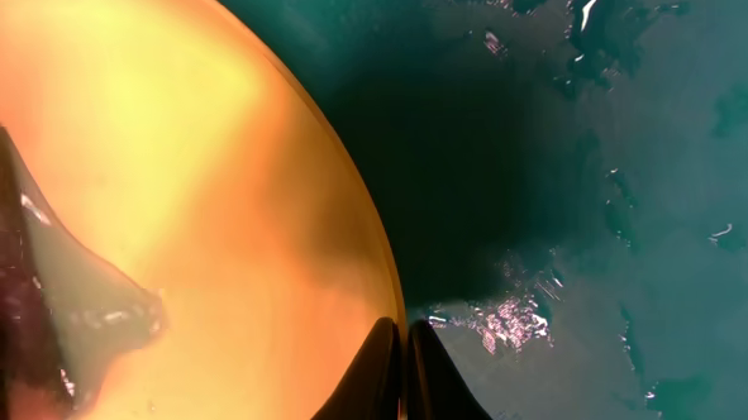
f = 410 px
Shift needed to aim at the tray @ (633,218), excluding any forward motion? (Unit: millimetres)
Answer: right 54 millimeters / up 26 millimeters
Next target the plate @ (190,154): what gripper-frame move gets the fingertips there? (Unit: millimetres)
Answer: left 54 millimeters / up 36 millimeters / forward 27 millimeters
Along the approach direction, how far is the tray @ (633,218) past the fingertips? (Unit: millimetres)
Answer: 12 millimeters
